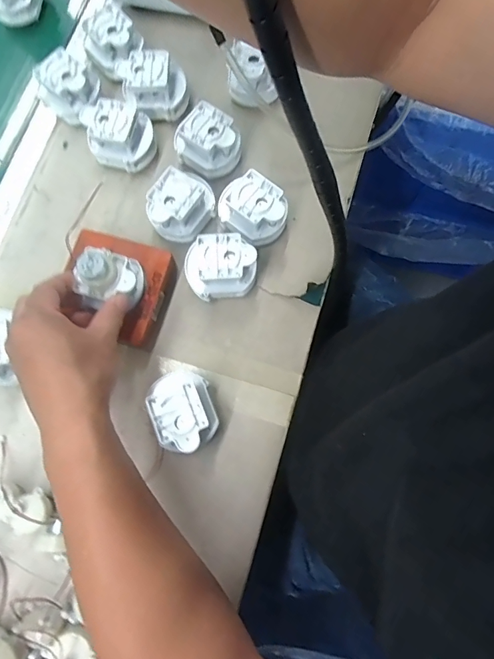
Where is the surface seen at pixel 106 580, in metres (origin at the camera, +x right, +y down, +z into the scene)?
(-0.087, 0.154, 0.242)

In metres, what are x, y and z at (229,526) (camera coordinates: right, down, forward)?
(-0.016, 0.181, 0.361)

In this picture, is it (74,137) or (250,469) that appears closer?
(250,469)

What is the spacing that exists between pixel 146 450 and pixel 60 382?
0.429 ft

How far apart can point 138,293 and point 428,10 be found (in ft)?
0.98

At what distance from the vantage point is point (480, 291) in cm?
23.8

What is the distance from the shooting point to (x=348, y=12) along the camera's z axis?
0.20 metres

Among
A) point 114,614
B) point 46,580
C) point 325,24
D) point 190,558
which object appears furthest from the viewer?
point 46,580

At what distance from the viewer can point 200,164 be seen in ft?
1.39

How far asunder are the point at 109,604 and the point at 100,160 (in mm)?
411

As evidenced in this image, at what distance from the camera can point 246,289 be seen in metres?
0.39

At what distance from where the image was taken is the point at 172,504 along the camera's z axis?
365 mm

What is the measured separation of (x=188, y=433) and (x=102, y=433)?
3.18 inches

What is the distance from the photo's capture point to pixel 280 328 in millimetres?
407

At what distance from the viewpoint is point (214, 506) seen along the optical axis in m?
0.37

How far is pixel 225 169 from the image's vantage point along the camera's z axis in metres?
0.43

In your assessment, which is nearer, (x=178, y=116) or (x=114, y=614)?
(x=114, y=614)

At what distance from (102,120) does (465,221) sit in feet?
2.64

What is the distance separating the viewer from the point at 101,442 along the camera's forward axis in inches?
10.75

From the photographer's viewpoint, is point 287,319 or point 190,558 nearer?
point 190,558

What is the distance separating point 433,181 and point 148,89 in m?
0.55

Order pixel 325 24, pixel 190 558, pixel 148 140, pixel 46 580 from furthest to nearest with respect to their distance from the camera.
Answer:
pixel 148 140
pixel 46 580
pixel 190 558
pixel 325 24

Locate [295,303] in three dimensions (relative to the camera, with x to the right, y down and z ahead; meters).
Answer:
(0.050, -0.027, 0.409)
